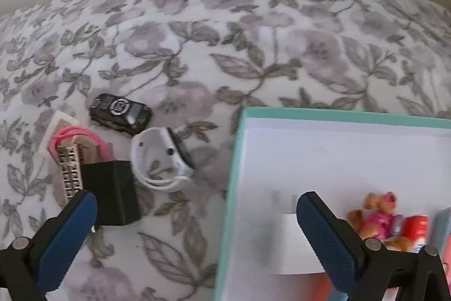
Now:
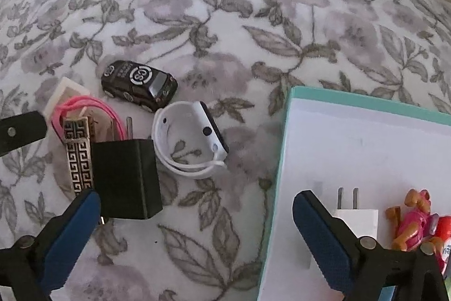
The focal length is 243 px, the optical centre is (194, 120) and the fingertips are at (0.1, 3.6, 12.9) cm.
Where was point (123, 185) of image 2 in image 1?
[106, 198]
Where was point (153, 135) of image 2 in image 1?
[131, 157]
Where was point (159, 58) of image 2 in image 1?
[138, 89]
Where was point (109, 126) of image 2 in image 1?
[96, 151]
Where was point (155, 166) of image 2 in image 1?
[132, 182]
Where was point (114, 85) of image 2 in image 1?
[99, 116]
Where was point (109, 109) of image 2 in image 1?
[95, 136]
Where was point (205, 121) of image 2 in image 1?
[169, 143]
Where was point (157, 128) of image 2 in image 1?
[134, 151]
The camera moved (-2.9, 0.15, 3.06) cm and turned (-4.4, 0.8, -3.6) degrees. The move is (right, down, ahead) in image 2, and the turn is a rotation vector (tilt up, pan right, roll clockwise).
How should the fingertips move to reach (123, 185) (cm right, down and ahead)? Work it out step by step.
In image 1: (106, 198)
Lens distortion: too large to triangulate
Estimated depth ≈ 14.2 cm
Right of the camera ≈ -4.4 cm
Down from the camera ≈ 4.0 cm
From the fingertips = (right, down, depth) - fingertips = (-4.4, 4.0, 14.2) - (0.1, 3.6, 12.9) = (-4.5, 0.4, 1.3) cm
Would the fingertips close on that exact spot? maybe
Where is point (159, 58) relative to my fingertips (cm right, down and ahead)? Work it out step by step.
In image 1: (138, 89)
Lens distortion: small
With the camera's turn undone = (138, 89) rotated by (4.4, -0.8, 3.6) degrees = (136, 66)
Parallax in x = 136 - 159 = -23 px
Pixels from centre = 136 - 194 = -58 px
Depth = (focal length * move right - pixels from centre * move ahead) / parallax = (243 * (-2.9) - (-58) * 3.06) / (-23) = (-704.7 - (-177.48)) / (-23) = -527.22 / (-23) = 22.9 cm
Right of the camera ≈ -3.4 cm
Down from the camera ≈ -6.1 cm
From the fingertips = (right, down, depth) - fingertips = (-3.4, -6.1, 22.9) - (0.1, 3.6, 12.9) = (-3.5, -9.7, 10.0) cm
Would the fingertips close on that exact spot? no
